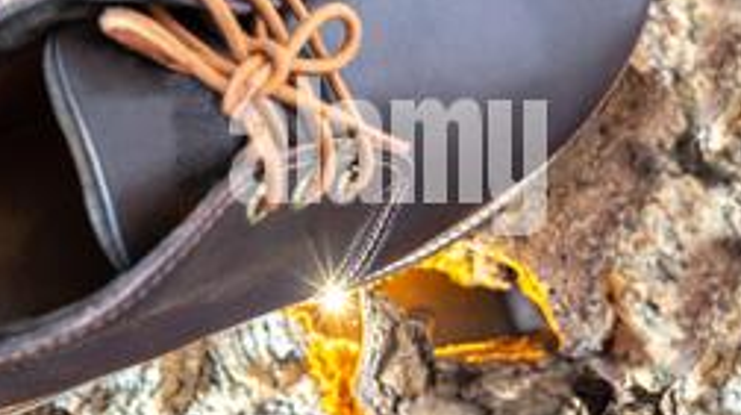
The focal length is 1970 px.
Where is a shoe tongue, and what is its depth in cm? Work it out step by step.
Pixel: (133, 139)
Edge pixels: (77, 25), (174, 225)
Span in the image = √((174 - 77)² + (225 - 25)²) = 222 px
True span ≈ 6.6 cm
Distance from the camera = focal length · true span / span in the image = 1970 · 6.6 / 222 = 58.6 cm
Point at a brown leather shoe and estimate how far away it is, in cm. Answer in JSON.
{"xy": [151, 172], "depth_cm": 58.3}
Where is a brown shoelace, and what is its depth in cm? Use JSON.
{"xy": [266, 72], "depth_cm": 59.0}
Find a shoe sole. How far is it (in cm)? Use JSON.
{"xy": [363, 286], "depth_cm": 70.5}
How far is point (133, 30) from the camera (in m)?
0.571
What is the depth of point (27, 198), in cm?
64.3
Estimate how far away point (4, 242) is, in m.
0.636
